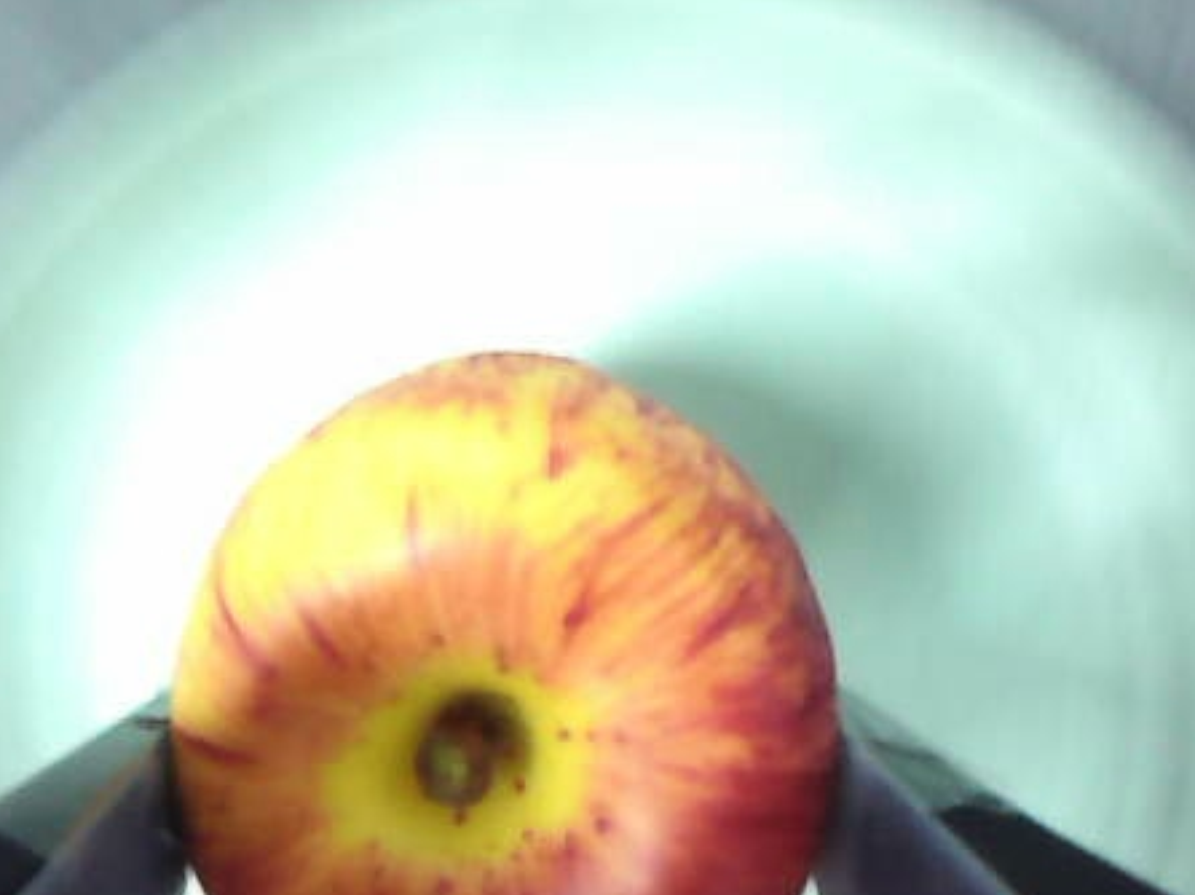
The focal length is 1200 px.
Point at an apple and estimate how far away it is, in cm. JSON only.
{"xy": [510, 732], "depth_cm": 10.9}
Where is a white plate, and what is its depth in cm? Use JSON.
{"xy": [759, 170], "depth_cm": 16.9}
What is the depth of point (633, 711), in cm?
10.4
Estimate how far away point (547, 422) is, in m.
0.11
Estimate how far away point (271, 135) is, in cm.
17.7
